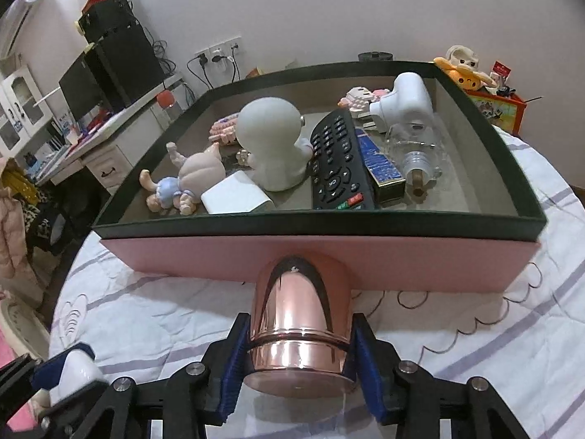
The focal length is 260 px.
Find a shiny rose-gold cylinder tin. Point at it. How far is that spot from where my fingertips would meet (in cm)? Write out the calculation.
Where the fingertips would meet: at (301, 326), depth ≈ 12.9 cm
Shiny rose-gold cylinder tin: at (300, 315), depth ≈ 9.9 cm
Forward = object depth − fingertip depth = 9.9 − 12.9 = -3.0 cm
Right of the fingertips ≈ -0.1 cm
Down from the fingertips ≈ -1.3 cm
Straight-line distance = √(forward² + right² + down²) = √((-3.0)² + (-0.1)² + (-1.3)²) = 3.3 cm
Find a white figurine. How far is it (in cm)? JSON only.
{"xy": [268, 128], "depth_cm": 15.3}
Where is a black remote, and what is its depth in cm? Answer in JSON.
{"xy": [339, 180], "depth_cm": 15.1}
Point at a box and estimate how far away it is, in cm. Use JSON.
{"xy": [473, 236], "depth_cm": 8.7}
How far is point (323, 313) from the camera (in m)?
0.100
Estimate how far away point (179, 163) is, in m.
0.186
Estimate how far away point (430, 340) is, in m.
0.113
